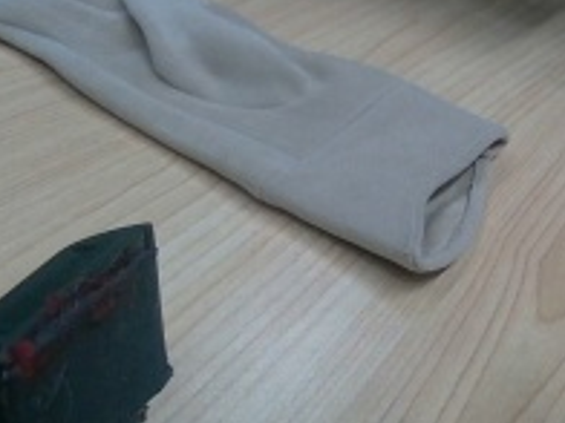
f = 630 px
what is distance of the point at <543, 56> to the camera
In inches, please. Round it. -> 11 in
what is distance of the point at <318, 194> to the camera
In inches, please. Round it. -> 8 in
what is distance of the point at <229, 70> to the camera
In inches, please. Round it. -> 10 in
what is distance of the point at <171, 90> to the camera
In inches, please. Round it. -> 10 in
